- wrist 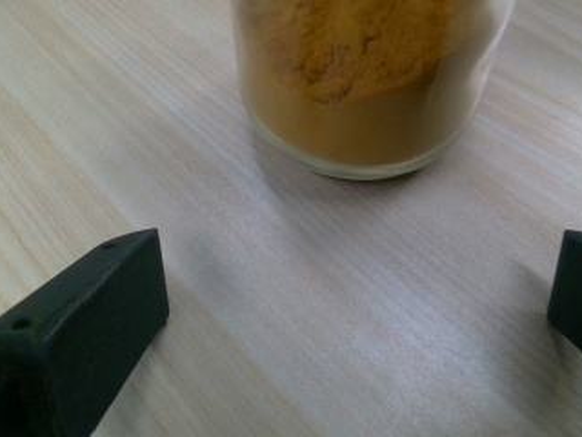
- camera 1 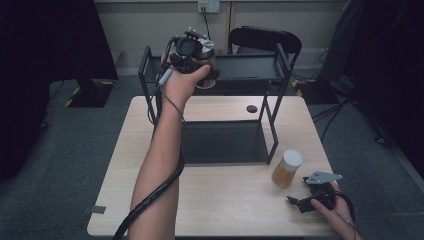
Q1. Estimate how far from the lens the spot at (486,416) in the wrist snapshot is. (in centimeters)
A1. 9.0 centimetres

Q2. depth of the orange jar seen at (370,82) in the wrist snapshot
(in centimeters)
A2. 8.9 centimetres

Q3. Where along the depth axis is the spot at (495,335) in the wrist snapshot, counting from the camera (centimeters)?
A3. 9.8 centimetres

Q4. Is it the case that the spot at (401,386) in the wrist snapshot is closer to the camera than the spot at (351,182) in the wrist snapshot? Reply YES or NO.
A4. YES

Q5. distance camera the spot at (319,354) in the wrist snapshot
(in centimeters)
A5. 9.9 centimetres

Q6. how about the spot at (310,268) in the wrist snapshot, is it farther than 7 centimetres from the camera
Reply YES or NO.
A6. YES

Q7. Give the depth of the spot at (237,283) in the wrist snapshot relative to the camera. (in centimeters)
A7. 10.9 centimetres

